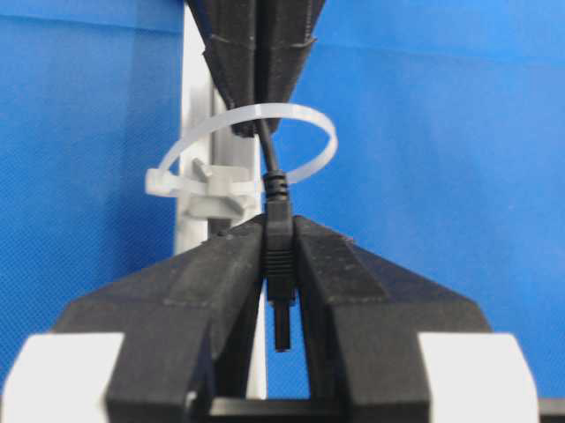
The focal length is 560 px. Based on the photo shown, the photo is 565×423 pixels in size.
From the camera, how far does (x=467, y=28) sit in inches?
11.33

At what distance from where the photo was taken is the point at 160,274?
0.09 meters

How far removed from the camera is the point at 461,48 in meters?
0.28

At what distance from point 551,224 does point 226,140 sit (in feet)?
0.48

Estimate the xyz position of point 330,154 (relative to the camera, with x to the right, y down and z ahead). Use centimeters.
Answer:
(1.9, -1.7, 18.2)

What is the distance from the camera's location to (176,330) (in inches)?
2.75

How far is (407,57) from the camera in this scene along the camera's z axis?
0.27 metres

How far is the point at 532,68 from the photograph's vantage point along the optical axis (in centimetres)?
28.3

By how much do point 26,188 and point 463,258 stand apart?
6.73 inches

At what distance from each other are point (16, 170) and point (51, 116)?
27 mm

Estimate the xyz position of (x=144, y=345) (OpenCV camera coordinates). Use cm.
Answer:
(-1.5, 1.7, 6.7)

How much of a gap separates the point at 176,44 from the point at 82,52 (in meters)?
0.04

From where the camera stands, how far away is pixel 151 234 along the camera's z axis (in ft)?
0.68

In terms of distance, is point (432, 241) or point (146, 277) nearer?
point (146, 277)

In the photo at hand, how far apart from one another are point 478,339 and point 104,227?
0.534 feet

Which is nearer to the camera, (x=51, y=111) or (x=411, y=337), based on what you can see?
(x=411, y=337)

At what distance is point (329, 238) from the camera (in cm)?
12.3

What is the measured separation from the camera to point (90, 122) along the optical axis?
0.22 m

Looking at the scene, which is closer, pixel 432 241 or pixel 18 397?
pixel 18 397

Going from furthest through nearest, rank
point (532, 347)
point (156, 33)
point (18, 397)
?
1. point (156, 33)
2. point (532, 347)
3. point (18, 397)

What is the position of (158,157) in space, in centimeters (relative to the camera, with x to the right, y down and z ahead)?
(-4.5, -2.0, 22.3)

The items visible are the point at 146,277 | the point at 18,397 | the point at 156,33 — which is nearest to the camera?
the point at 18,397
